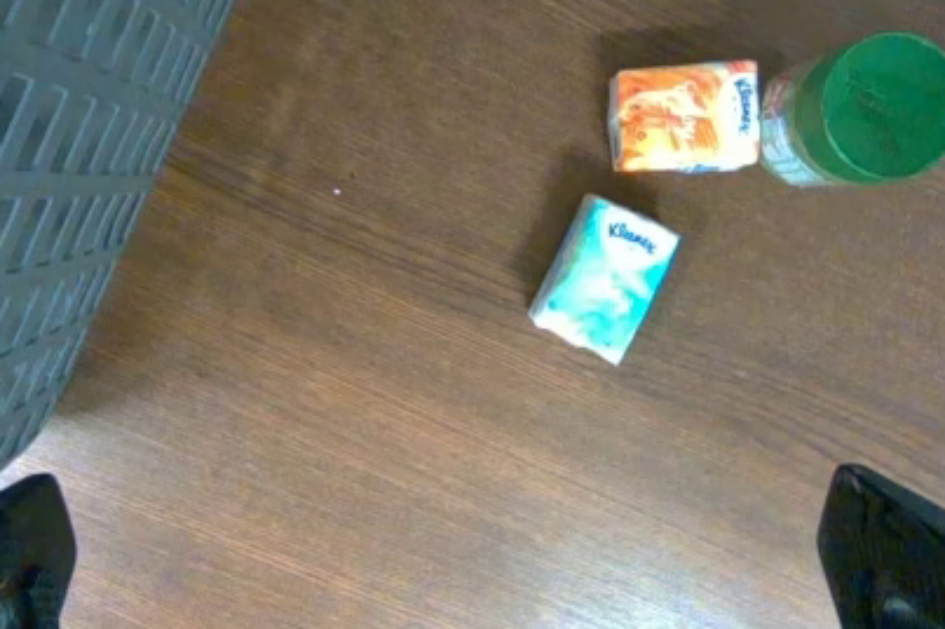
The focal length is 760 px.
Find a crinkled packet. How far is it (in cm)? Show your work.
Location: (603, 280)
Opposite edges: (572, 344), (635, 213)
Size in the image = sqrt((635 - 572)^2 + (344 - 213)^2) = 145 px
Real size: about 7.5 cm
Depth = focal length * real size / size in the image = 760 * 7.5 / 145 = 39.3 cm
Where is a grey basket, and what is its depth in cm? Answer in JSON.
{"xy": [24, 88], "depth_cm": 21.2}
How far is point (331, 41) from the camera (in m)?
0.414
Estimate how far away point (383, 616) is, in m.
0.426
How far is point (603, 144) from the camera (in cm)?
42.0
